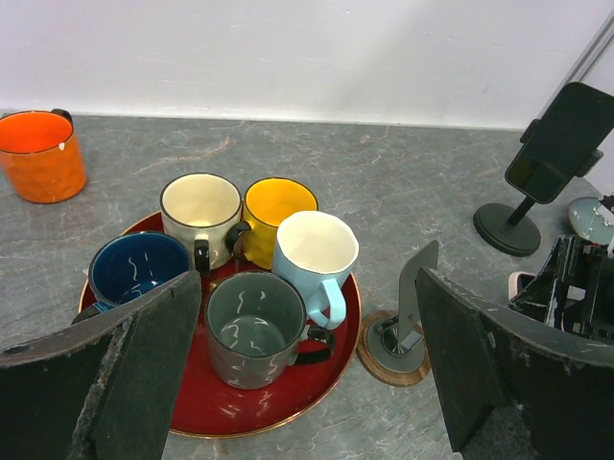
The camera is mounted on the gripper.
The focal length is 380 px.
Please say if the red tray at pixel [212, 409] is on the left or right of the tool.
Left.
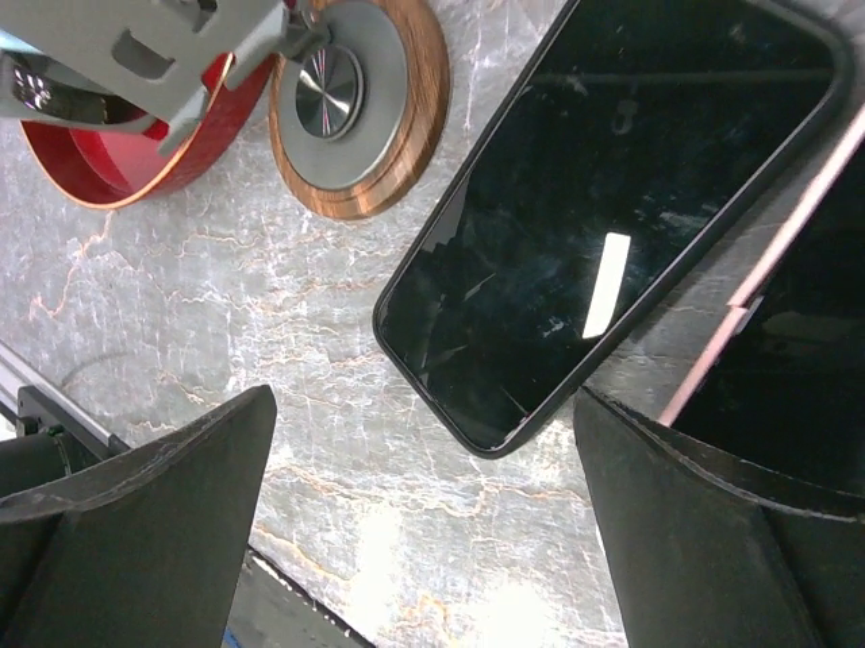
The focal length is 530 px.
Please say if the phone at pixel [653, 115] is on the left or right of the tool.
Right.
